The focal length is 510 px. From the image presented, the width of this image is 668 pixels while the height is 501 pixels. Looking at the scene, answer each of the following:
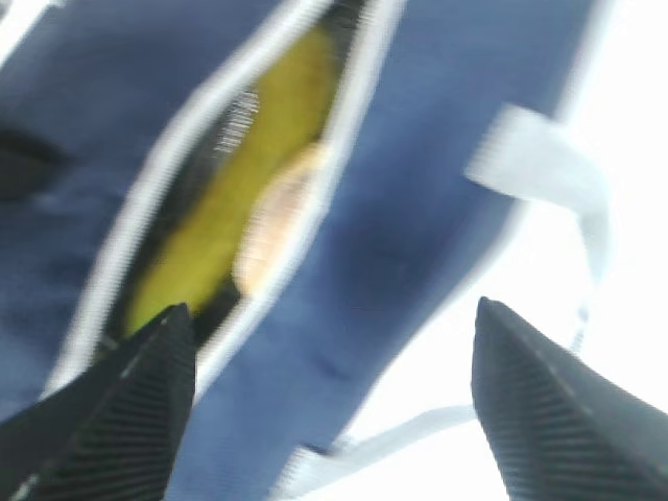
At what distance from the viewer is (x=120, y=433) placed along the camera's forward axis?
0.270 ft

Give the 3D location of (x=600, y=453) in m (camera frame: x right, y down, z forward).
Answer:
(0.035, 0.029, 0.068)

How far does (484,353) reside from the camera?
0.111 metres

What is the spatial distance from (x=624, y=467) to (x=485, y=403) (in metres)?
0.051

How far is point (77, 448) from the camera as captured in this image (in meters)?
0.069

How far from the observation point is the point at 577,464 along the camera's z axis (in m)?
0.074

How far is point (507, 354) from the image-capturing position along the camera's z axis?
0.325ft

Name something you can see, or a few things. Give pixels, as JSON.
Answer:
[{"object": "banana", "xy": [235, 209]}]

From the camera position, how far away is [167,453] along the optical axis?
102mm

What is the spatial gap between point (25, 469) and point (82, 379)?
0.076 feet

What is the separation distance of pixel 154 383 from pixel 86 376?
0.046ft

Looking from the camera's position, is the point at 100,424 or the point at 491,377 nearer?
the point at 100,424

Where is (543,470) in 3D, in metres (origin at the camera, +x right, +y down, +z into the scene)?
(0.034, 0.040, 0.086)

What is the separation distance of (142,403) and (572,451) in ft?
0.232

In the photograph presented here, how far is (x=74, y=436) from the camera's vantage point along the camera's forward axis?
2.74 inches

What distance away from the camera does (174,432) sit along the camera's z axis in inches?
4.30
